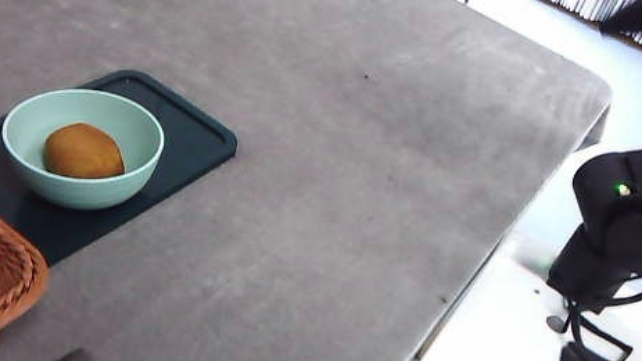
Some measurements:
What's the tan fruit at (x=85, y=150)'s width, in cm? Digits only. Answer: 5.8
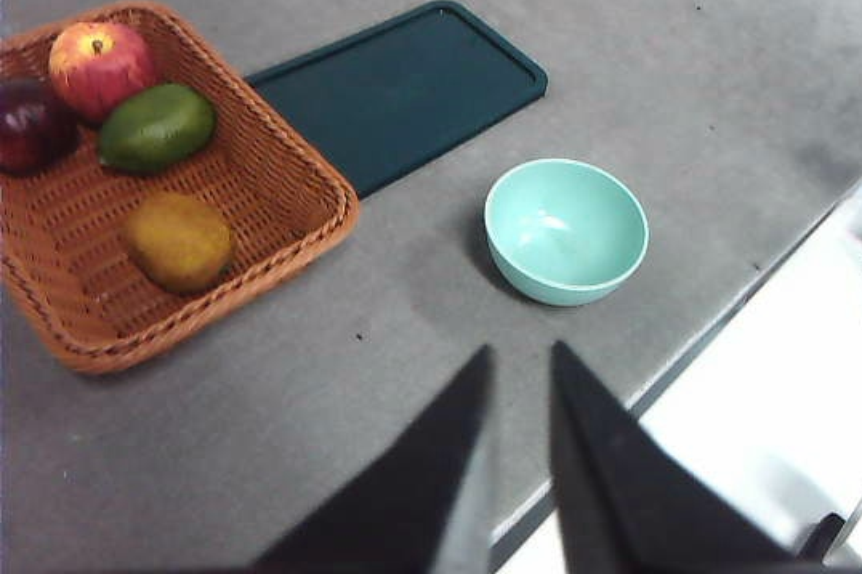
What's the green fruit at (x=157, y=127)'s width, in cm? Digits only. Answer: 5.4
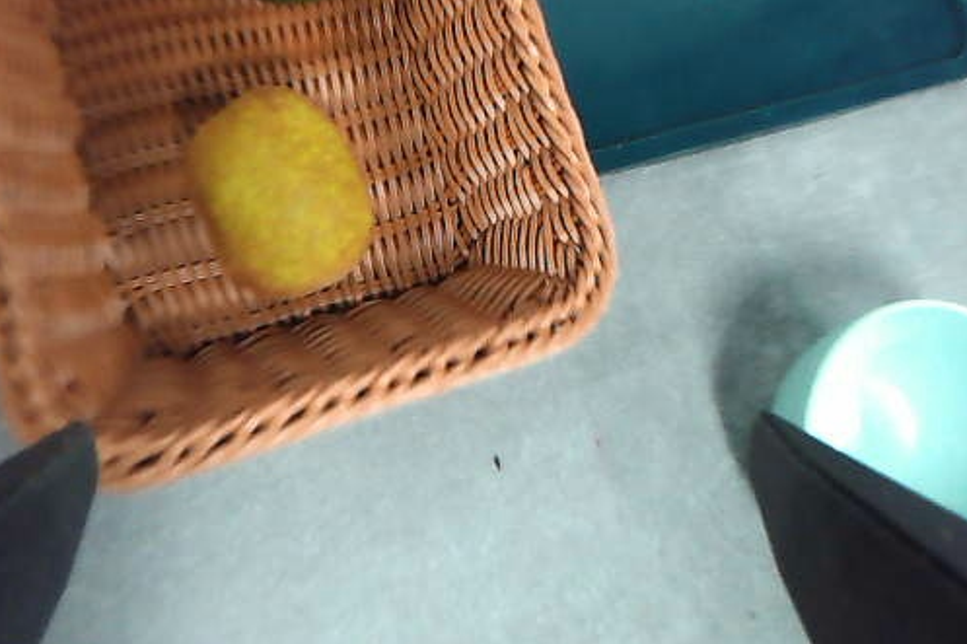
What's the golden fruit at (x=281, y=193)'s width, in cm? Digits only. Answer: 5.3
